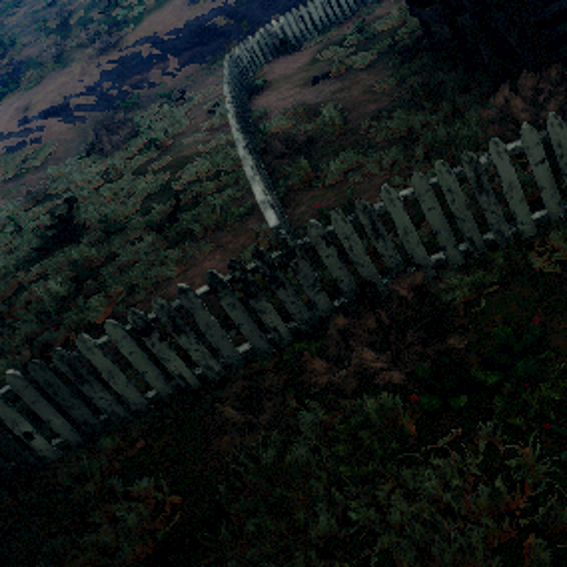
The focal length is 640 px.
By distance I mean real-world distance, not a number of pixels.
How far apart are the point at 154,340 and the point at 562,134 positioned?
4.01 m

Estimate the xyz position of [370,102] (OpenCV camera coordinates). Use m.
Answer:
(1.56, -3.18, 11.00)

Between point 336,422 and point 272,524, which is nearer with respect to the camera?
point 272,524

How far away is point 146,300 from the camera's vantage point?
8.79 metres

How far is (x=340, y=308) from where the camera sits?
19.4 ft

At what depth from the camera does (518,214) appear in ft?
17.6

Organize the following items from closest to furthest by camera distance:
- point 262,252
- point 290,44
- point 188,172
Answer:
point 262,252 → point 188,172 → point 290,44

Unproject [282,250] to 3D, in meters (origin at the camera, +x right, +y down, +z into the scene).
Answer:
(0.03, -0.30, 5.68)

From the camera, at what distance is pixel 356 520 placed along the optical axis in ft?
13.5

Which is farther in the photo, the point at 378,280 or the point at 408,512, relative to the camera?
the point at 378,280

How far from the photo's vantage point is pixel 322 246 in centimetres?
566

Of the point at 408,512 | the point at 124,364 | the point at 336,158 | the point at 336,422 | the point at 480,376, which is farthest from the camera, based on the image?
the point at 336,158

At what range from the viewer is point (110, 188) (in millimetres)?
14525

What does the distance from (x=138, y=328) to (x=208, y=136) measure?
30.8 feet

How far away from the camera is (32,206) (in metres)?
17.6

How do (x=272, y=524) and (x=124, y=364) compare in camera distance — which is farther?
(x=124, y=364)

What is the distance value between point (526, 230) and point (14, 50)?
30.4 meters

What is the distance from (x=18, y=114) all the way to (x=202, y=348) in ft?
69.9

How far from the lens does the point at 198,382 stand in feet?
20.9

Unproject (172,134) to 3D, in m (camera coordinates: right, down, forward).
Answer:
(-2.63, -3.75, 16.59)

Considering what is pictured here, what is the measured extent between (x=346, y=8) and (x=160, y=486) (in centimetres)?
1636

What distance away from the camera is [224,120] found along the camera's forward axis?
49.3 feet

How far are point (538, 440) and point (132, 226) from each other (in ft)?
29.4
